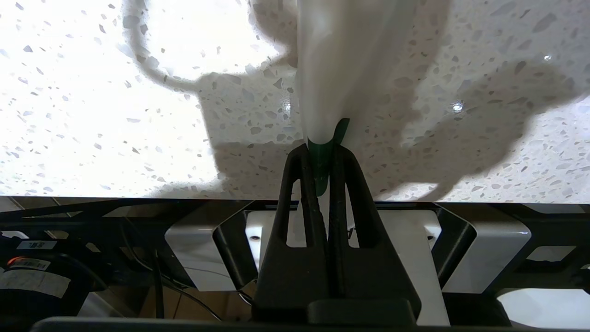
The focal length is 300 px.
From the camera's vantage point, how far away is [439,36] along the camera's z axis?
9.0 cm

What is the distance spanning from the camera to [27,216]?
31.7 centimetres

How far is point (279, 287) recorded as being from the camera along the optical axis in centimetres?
7.2

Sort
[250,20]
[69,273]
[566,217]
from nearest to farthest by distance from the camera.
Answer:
[250,20]
[566,217]
[69,273]

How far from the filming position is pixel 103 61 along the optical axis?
0.102m

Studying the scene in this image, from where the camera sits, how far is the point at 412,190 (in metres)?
0.139

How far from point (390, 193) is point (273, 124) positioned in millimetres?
65

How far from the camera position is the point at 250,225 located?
0.294 metres

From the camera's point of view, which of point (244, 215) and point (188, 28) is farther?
point (244, 215)

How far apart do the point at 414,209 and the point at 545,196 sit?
146 mm

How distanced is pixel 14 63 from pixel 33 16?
23 millimetres

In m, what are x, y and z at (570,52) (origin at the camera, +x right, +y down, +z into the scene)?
(0.085, -0.036, 0.092)

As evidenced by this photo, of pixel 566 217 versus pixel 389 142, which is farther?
pixel 566 217

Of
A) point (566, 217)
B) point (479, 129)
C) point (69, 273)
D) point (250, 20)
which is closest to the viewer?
point (250, 20)

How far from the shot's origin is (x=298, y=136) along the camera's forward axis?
0.392 feet

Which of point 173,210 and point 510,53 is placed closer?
point 510,53

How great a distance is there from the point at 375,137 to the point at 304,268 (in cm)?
6.3

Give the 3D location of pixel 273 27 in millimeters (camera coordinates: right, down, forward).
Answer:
(-7, -43, 91)

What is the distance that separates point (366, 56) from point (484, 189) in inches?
3.51

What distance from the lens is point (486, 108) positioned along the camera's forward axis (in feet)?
0.351

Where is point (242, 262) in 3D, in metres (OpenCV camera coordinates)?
(-0.061, 0.107, 0.347)

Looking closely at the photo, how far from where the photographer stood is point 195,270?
350 millimetres
